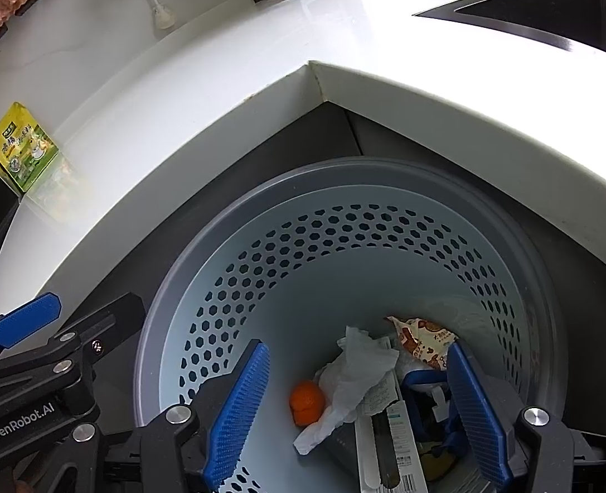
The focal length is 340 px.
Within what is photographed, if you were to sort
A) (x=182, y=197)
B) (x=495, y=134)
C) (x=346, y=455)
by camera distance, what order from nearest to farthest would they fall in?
(x=495, y=134) < (x=182, y=197) < (x=346, y=455)

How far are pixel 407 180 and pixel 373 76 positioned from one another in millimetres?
70

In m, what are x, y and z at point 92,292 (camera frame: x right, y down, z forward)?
(-0.168, 0.033, 0.233)

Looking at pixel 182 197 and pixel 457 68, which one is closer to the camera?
pixel 457 68

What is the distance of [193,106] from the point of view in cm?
25.6

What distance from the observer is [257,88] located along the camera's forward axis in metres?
0.220

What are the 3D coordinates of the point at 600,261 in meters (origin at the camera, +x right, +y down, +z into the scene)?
(0.121, 0.004, 0.102)

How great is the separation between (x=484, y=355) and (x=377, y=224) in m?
0.134

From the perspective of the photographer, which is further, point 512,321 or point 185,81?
point 185,81

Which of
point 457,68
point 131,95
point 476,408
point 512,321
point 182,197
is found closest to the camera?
point 476,408

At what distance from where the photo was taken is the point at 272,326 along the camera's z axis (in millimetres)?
327

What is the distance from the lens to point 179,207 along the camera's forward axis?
9.43 inches

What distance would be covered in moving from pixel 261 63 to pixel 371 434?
330 millimetres

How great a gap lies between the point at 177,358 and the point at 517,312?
23.1cm

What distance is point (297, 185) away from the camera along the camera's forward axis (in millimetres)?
248

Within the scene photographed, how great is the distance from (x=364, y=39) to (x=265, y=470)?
0.340 metres

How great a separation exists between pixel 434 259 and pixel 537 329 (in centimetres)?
12.9

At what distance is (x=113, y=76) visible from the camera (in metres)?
0.591

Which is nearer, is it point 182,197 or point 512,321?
point 512,321

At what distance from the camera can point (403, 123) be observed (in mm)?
174

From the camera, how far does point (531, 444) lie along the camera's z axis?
57 mm

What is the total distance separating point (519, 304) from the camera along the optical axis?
14.6cm

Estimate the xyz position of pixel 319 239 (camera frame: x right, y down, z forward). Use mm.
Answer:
(14, -6, 288)
